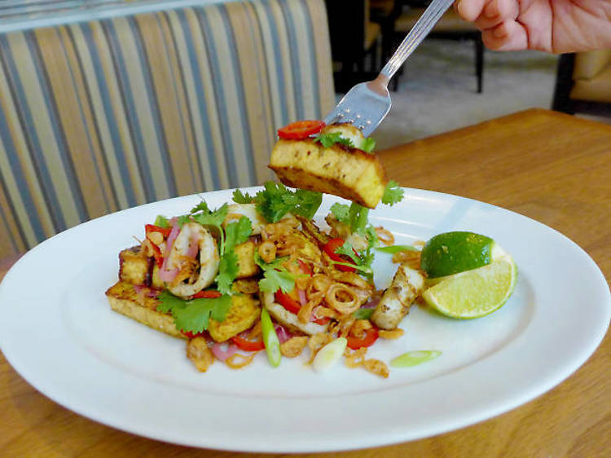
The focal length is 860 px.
The longest visible dimension of the lime wedge located at (x=474, y=290) is 4.7 centimetres.
The estimate for the length of the grilled squid piece located at (x=189, y=261) is 3.8 centimetres.
The longest side of the golden brown tofu located at (x=330, y=169) is approximately 6.1 centimetres.
A grasp on the golden brown tofu located at (x=330, y=169) requires a jaw opening of about 2.6 centimetres.
The real width of the grilled squid piece located at (x=189, y=261) is roughly 2.6 centimetres.
The range from the camera to the golden brown tofu located at (x=330, y=169) is 44.1 centimetres.
